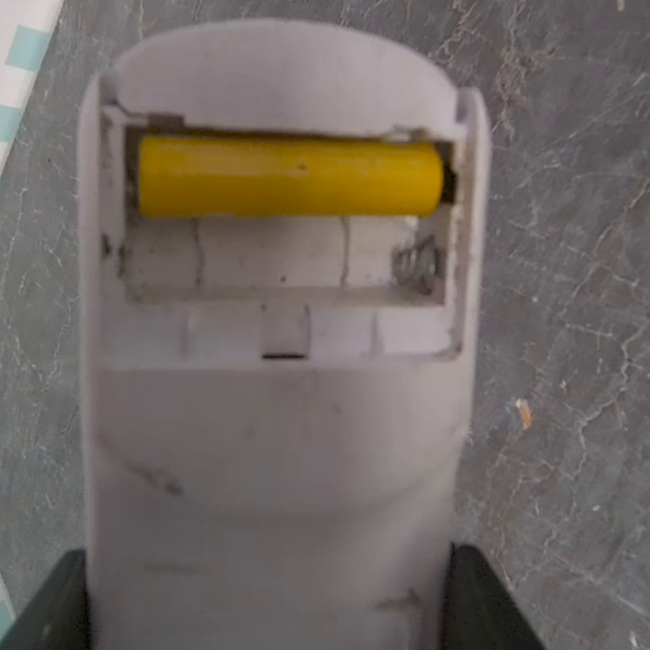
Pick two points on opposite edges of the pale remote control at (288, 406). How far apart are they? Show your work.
Actual size ≈ 5.5 cm
Endpoints: (80, 406), (472, 406)
Size in the image = 472 − 80 = 392 px
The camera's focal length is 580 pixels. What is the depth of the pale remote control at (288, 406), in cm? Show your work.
Distance = focal length × actual size / size in the image = 580 × 5.5 / 392 = 8.1 cm
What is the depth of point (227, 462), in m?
0.080
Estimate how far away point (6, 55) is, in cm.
40.8
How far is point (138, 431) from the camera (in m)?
0.078
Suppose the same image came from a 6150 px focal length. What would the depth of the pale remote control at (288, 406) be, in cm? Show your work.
Distance = focal length × actual size / size in the image = 6150 × 5.5 / 392 = 86.3 cm
